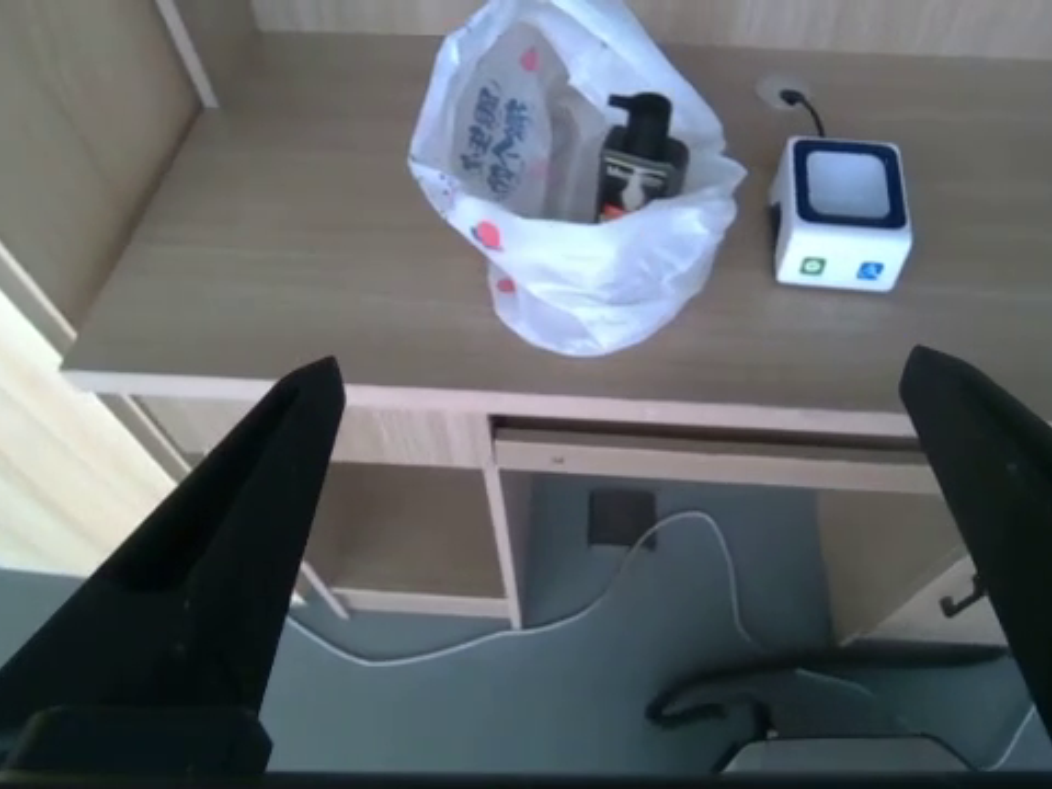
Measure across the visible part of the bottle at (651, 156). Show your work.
Actual size: about 6.5 cm
Edges: (601, 156), (689, 156)
Size in pixels = 689 - 601 = 88 px
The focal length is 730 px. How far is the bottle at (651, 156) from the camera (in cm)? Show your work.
Depth = focal length * actual size / size in pixels = 730 * 6.5 / 88 = 53.9 cm
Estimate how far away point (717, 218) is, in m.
0.53
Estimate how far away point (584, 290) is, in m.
0.51
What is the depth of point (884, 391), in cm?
54.2
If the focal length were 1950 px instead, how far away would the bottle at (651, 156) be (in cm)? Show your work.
Depth = focal length * actual size / size in pixels = 1950 * 6.5 / 88 = 144.0 cm
